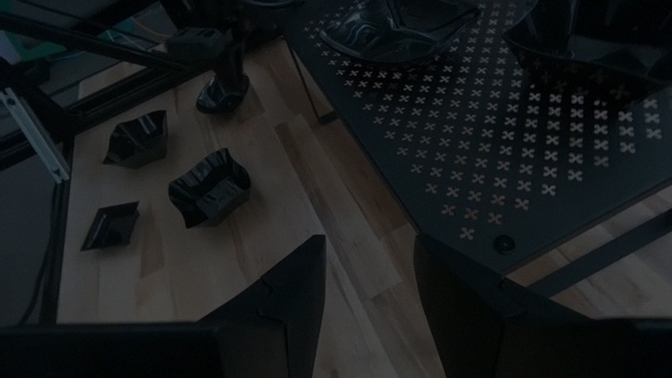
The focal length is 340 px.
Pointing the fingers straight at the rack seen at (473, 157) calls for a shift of 6.3 cm to the right and 0.5 cm up.
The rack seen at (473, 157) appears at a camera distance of 19.2 cm.
